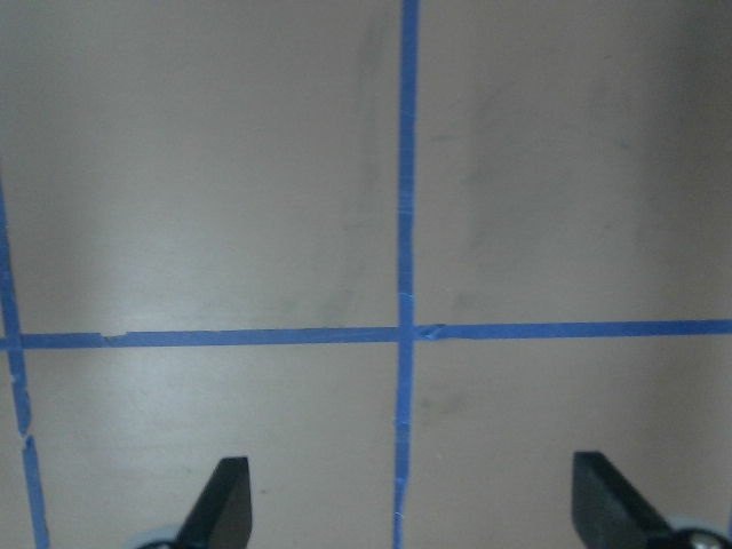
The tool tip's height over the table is 174mm.
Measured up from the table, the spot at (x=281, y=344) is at 0mm.
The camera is 319mm above the table.
